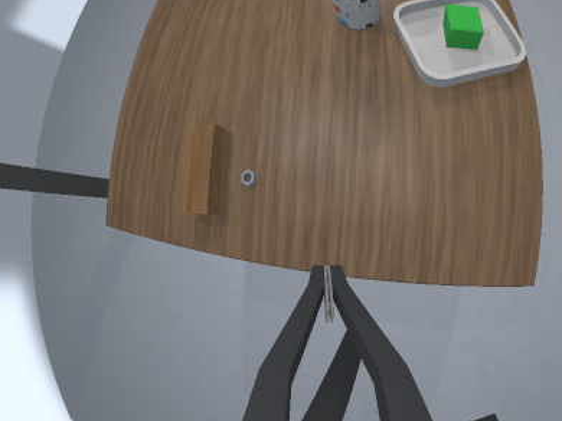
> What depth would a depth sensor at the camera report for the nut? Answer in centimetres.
30.1 cm
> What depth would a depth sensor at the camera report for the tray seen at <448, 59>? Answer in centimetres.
24.2 cm
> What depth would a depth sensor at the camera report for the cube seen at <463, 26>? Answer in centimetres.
20.5 cm
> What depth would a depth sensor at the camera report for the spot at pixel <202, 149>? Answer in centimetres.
28.6 cm
